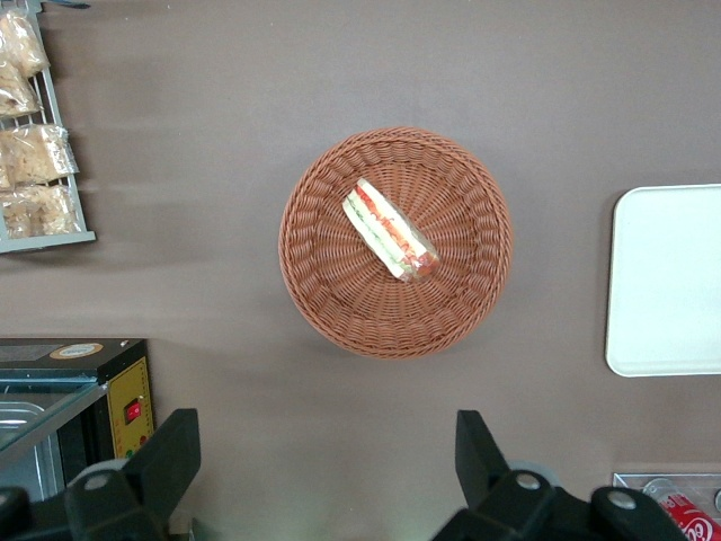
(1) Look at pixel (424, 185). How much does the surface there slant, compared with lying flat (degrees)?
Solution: ~3°.
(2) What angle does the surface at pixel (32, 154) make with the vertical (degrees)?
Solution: ~77°.
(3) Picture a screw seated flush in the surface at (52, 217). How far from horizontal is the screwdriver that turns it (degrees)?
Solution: ~73°.
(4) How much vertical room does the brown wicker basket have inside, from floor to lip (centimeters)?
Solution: ~4.8cm.
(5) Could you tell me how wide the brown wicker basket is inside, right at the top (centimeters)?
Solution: ~27.3cm.
